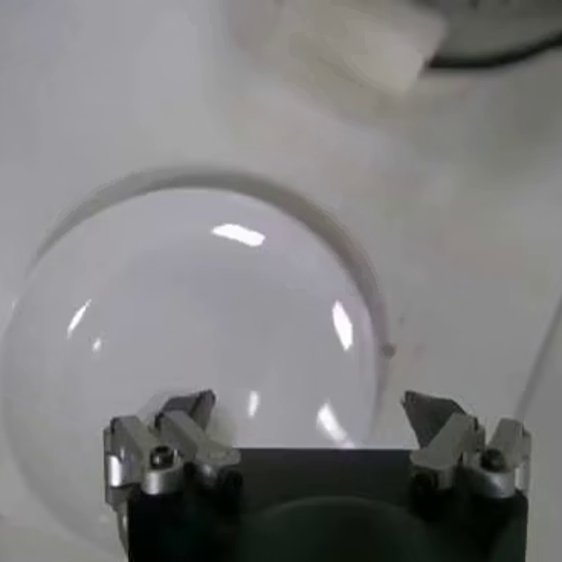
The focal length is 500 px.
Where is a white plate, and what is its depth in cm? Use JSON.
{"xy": [191, 293], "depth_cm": 42.4}
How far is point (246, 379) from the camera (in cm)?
43.6
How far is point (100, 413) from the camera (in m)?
0.417
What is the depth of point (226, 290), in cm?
42.8
